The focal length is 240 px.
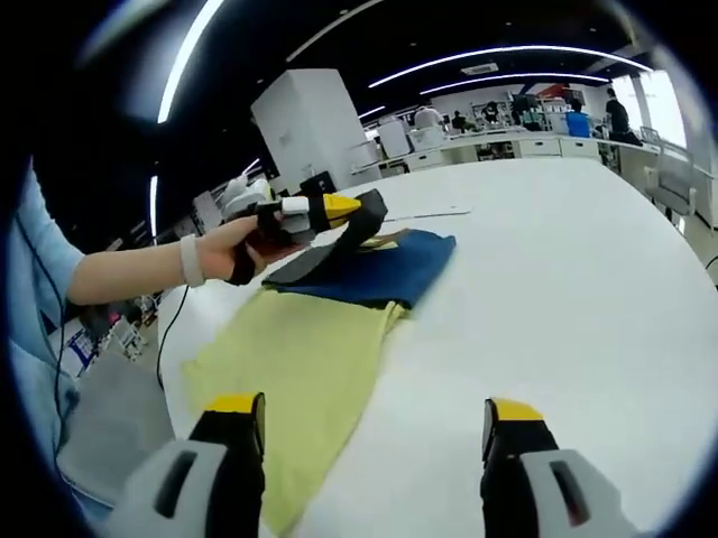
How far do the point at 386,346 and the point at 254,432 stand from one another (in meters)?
0.155

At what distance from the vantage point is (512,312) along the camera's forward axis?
0.619ft

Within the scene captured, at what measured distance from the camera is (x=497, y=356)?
0.160m

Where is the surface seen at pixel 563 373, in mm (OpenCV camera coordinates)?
(138, 62, 120)

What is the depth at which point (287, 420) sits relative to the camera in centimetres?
17.7

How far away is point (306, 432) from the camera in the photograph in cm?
16.2

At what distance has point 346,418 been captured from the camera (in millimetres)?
163

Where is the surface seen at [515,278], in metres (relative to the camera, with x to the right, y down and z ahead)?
(0.154, -0.010, 0.220)

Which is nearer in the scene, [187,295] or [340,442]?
[340,442]

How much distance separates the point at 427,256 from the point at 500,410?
250 mm

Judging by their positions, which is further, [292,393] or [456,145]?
[456,145]

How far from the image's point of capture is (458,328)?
0.200 metres

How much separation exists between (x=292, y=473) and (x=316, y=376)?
0.326 ft

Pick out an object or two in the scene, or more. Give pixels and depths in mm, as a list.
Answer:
- blue-and-yellow garment [337, 325]: 268 mm

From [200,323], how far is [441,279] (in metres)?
0.540

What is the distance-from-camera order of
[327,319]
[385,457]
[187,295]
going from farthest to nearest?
[187,295] > [327,319] > [385,457]

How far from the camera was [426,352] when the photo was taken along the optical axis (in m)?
0.192

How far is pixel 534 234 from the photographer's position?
0.269 meters
